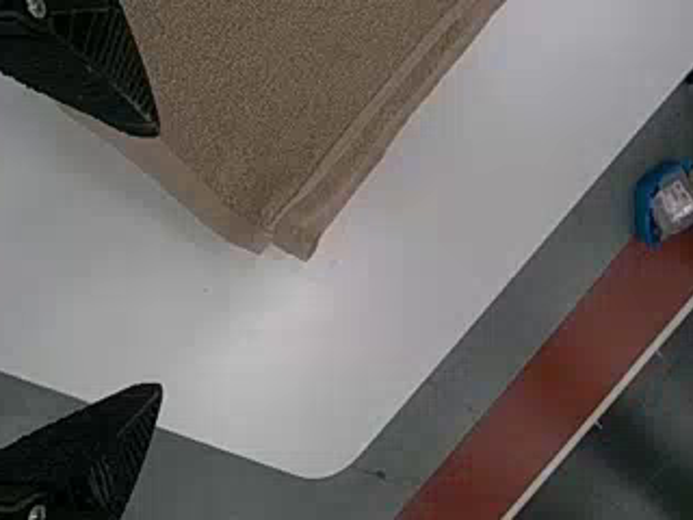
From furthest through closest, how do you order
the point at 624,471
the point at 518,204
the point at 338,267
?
the point at 624,471 → the point at 518,204 → the point at 338,267

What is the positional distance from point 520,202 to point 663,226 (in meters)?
1.850

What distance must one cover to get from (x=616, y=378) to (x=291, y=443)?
2.649 metres

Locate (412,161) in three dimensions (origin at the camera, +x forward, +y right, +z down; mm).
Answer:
(315, 44, -66)

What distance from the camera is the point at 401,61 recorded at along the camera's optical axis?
0.281 metres

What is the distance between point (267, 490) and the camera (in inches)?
62.78

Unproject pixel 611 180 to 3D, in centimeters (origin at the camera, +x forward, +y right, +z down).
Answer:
(178.5, 101.7, -30.3)

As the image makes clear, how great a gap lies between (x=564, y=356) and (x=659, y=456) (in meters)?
1.945

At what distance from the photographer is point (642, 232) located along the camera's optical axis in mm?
1948

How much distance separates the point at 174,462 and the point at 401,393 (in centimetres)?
117.9

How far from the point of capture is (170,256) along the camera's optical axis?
0.266 m

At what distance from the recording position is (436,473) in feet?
6.792

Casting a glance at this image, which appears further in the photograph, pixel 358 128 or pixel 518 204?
pixel 518 204

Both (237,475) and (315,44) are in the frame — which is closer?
(315,44)

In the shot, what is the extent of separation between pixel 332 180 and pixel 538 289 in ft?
5.735

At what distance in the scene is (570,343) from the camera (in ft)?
7.039

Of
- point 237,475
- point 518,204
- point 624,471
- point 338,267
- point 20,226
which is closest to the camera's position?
point 20,226

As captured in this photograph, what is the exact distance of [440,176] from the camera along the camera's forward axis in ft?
1.086

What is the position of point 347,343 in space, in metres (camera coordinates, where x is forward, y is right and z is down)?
(0.357, 0.001, 0.063)

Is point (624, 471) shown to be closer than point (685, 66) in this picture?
No

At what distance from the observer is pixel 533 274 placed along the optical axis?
1.800 metres

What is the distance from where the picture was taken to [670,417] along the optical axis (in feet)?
10.210

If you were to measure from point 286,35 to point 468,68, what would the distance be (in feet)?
0.415
